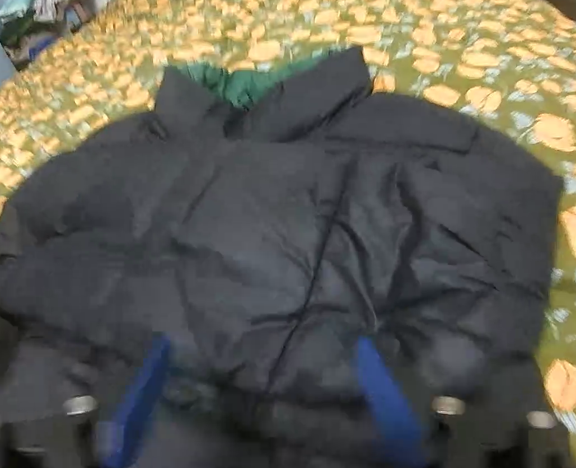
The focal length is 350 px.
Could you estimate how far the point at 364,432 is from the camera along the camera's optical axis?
0.437 feet

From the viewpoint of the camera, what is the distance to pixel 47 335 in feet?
0.645

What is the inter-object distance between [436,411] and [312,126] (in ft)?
0.766

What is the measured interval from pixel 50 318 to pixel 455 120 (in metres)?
0.345

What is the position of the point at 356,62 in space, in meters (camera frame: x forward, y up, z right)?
(0.290, 0.160, 0.066)

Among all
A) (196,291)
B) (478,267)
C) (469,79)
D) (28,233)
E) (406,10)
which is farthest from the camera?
(406,10)

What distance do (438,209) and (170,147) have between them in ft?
0.705

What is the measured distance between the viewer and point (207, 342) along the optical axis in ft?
0.589

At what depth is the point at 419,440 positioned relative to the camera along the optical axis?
61 mm

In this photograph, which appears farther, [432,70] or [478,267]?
[432,70]

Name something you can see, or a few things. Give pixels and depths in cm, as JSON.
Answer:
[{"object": "black puffer jacket", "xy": [269, 221], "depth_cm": 20.6}]

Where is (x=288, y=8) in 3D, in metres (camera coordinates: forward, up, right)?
(0.634, 0.490, 0.010)

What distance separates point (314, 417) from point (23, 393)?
0.192 meters

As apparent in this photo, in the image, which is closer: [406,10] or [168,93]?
[168,93]

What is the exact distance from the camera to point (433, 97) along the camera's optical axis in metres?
0.300

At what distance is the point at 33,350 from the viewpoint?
0.187 meters

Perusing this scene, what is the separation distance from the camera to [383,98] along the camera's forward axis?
10.60 inches

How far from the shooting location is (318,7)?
584mm
